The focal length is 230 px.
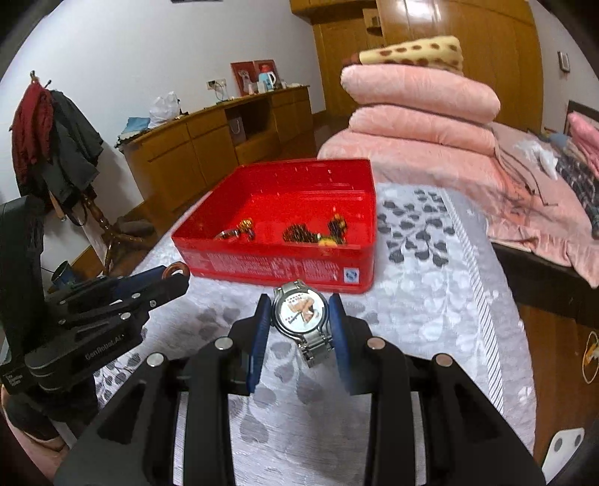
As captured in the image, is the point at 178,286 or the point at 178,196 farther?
the point at 178,196

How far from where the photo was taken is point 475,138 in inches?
23.63

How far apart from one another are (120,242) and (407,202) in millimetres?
1665

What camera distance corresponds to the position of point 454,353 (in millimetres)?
161

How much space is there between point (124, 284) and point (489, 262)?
0.400 metres

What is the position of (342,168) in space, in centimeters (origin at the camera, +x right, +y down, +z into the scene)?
(7.2, -13.2, 37.6)

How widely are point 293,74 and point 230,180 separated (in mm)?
3263

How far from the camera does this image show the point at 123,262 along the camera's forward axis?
49.05 inches

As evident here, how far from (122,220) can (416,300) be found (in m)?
1.916

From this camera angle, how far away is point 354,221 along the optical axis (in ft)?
1.117

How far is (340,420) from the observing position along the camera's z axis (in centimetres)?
14.3

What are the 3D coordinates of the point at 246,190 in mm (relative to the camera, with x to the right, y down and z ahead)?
(-106, -109, 440)

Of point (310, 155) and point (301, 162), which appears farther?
point (310, 155)

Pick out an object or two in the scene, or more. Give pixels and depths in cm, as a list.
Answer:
- red tin box [277,269]: 23.9 cm
- silver wristwatch [301,315]: 11.6 cm
- coat stand [108,231]: 115.1 cm
- wooden sideboard [209,145]: 156.8 cm

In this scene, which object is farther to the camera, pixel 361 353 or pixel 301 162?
pixel 301 162

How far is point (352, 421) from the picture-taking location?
0.140 metres

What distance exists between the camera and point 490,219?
0.554 meters

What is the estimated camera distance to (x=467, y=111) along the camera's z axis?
0.555 metres
